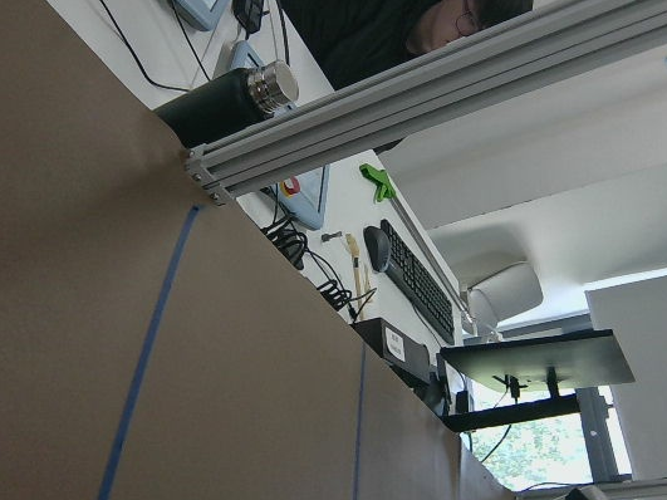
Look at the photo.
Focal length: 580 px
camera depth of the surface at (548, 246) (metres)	2.594
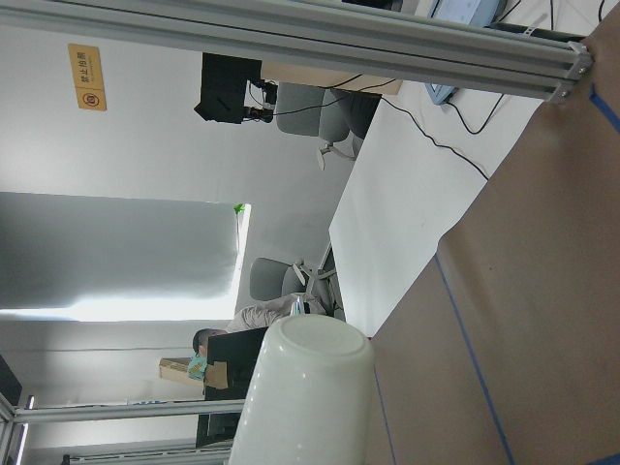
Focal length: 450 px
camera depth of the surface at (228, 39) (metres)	0.443
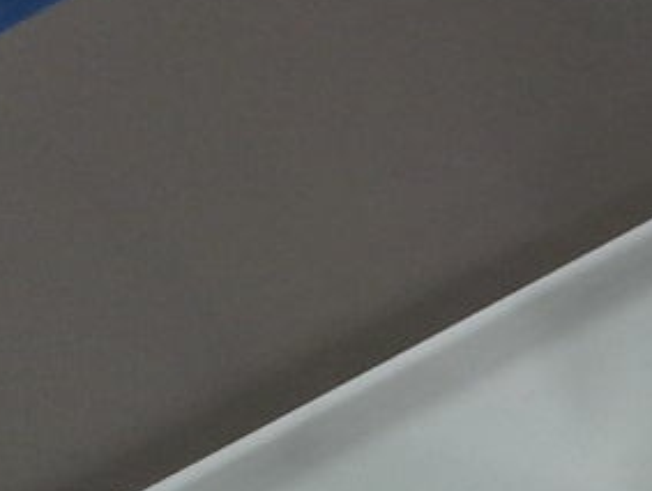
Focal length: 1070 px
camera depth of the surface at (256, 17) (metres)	0.221
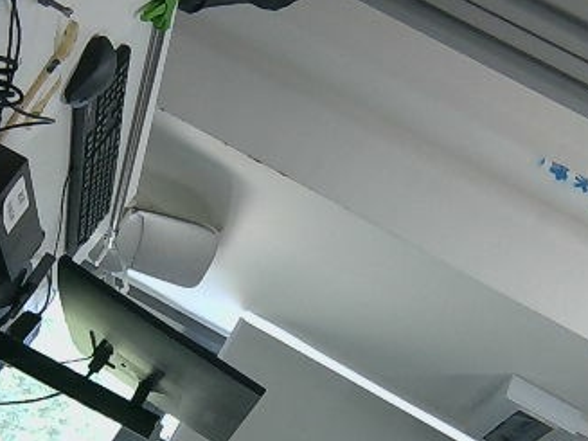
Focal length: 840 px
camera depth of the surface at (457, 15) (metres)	0.475
